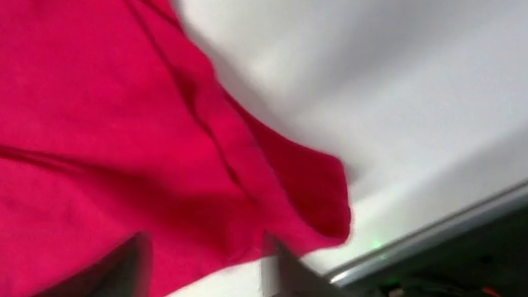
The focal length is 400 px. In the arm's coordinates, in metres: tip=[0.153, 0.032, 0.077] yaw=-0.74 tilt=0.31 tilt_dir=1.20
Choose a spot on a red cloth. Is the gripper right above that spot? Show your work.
Red cloth: pixel (39, 136)
Where the gripper would land: (222, 168)
Offset right in the image ≈ -0.096 m
Offset up in the image ≈ 0.010 m
Image right, in the arm's axes = (cos(yaw), sin(yaw)) = (cos(-0.74), sin(-0.74)) = (0.738, -0.674)
Image up, in the arm's axes = (-sin(yaw), cos(yaw)) = (0.674, 0.738)
Move = offset right · image right + offset up · image up = -0.096 · (0.738, -0.674) + 0.010 · (0.674, 0.738) = (-0.064, 0.072) m
Goal = tip + move = (0.153, 0.032) + (-0.064, 0.072) = (0.089, 0.104) m
Length of the move = √((-0.064)² + 0.072²) = 0.096 m
Lined up (within 0.02 m)? 0.096 ≥ 0.02, so no
